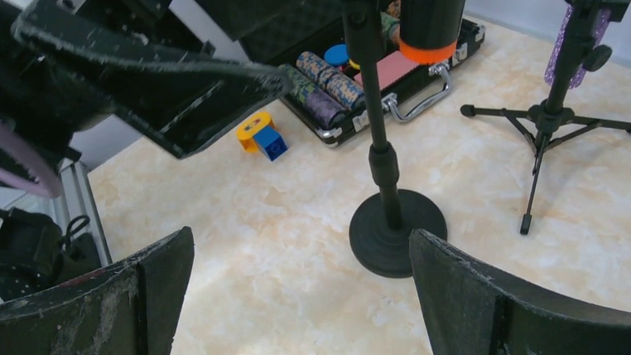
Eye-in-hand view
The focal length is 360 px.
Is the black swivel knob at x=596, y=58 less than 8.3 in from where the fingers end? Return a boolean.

false

